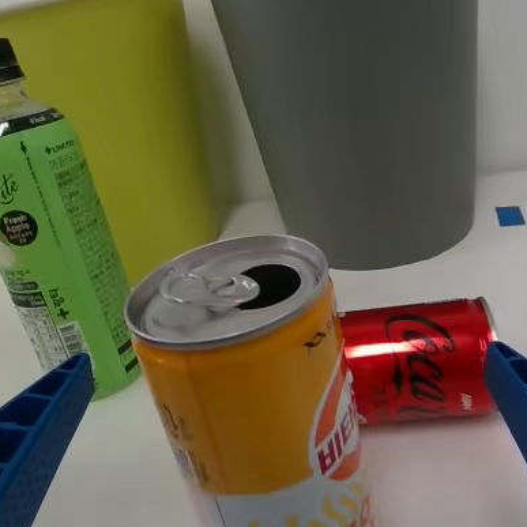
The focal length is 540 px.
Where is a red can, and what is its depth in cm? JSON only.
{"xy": [416, 360], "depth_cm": 23.1}
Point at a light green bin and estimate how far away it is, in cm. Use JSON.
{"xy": [115, 110], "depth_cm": 38.9}
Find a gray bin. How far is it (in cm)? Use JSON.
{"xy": [361, 83], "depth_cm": 33.9}
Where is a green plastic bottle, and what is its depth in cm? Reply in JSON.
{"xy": [41, 229], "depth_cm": 27.5}
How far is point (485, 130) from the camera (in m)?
0.510
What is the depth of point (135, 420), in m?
0.293
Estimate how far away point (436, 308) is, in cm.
24.6
